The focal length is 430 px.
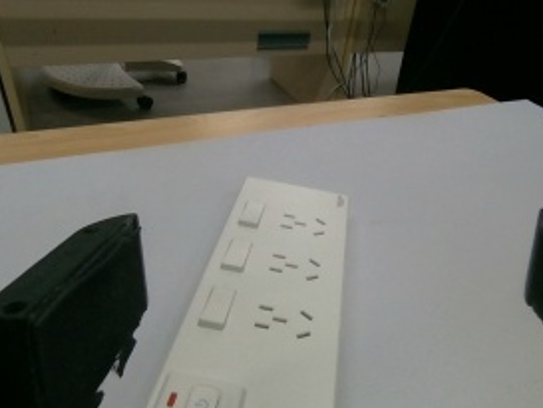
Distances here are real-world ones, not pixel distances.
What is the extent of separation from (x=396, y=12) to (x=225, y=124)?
1.473 meters

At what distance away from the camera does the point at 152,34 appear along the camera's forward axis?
1388 mm

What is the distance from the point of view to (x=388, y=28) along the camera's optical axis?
1.734 m

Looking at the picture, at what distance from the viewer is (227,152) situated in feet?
1.397

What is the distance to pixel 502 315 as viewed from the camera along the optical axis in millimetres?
290

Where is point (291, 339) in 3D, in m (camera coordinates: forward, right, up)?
(0.230, 0.011, -0.072)

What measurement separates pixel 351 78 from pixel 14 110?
124.1 centimetres

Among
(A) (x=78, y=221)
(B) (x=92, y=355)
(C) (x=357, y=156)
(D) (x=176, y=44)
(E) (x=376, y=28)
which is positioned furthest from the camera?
(E) (x=376, y=28)

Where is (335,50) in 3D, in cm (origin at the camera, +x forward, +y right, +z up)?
(169.8, 25.4, 60.8)

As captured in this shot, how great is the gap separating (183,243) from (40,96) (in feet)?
6.035

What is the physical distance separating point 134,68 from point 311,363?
2.072 meters

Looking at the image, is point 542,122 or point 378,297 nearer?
point 378,297

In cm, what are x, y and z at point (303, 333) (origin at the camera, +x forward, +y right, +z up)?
(23.4, 1.8, -7.0)

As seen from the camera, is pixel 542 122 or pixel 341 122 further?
pixel 542 122

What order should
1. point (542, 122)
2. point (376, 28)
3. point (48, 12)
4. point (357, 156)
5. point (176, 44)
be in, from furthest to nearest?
1. point (376, 28)
2. point (176, 44)
3. point (48, 12)
4. point (542, 122)
5. point (357, 156)

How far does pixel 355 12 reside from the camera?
5.353 feet

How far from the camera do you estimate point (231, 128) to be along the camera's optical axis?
50.8 centimetres

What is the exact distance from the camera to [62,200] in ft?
1.112

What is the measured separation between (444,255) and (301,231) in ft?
0.399

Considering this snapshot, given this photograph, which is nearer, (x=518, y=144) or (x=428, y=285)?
(x=428, y=285)

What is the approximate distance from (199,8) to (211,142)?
3.694 feet

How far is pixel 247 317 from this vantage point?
238 mm

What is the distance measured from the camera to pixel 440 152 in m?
0.478
